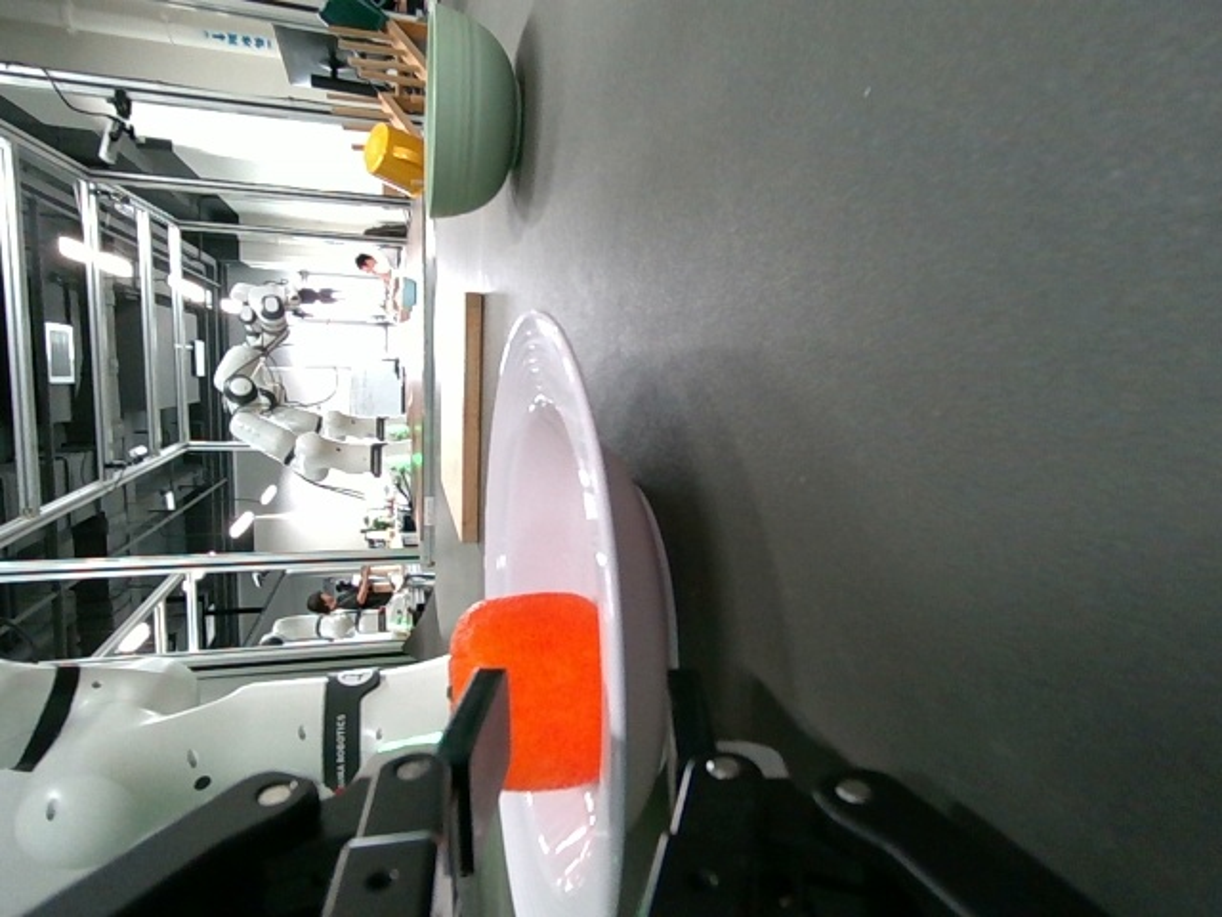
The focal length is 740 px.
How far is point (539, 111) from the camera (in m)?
0.415
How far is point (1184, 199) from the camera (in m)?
0.077
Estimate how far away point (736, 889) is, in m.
0.084
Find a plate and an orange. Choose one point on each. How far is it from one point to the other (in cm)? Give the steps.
Plate: at (556, 554), depth ≈ 30.2 cm
Orange: at (537, 690), depth ≈ 21.8 cm
Offset across the image ≈ 2.9 cm
Depth offset = 30.2 - 21.8 = 8.4 cm
Distance = sqrt(offset across the image^2 + depth offset^2) = sqrt(2.9^2 + 8.4^2) = 8.9 cm
